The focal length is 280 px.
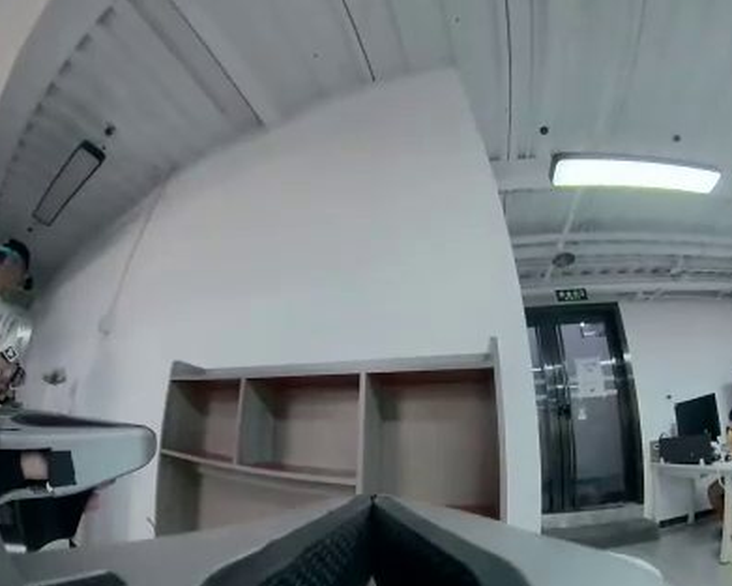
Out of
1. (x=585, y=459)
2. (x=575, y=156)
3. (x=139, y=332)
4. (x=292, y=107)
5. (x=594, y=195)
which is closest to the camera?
(x=139, y=332)

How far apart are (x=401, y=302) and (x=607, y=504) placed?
11.977ft

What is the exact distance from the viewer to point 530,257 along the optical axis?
8.031 feet

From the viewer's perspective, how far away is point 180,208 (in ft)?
5.024

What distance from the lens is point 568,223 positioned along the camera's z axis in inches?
81.35

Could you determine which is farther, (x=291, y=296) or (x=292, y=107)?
(x=292, y=107)

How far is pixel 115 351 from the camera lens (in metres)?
1.171

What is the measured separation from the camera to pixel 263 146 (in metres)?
1.479

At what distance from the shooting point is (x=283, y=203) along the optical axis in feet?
3.722

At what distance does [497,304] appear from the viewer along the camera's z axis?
655 mm

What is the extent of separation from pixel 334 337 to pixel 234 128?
176.1 centimetres

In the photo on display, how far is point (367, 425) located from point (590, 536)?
3.549 m

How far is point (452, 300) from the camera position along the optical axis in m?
0.698

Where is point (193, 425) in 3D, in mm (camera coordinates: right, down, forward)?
(-544, 389, 740)

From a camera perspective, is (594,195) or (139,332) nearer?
(139,332)

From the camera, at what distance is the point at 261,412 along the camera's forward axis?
2.136 ft

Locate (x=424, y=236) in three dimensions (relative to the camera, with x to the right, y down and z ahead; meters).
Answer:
(0.165, -0.164, 0.821)

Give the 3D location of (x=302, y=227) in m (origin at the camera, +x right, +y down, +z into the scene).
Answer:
(-0.224, -0.236, 1.016)

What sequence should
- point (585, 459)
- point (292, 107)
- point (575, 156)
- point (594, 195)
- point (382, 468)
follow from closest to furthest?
point (382, 468)
point (575, 156)
point (292, 107)
point (594, 195)
point (585, 459)

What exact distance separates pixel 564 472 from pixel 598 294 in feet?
6.919

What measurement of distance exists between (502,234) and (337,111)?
1126 mm

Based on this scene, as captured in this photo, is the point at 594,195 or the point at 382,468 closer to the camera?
the point at 382,468

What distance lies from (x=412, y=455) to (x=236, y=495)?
512 mm
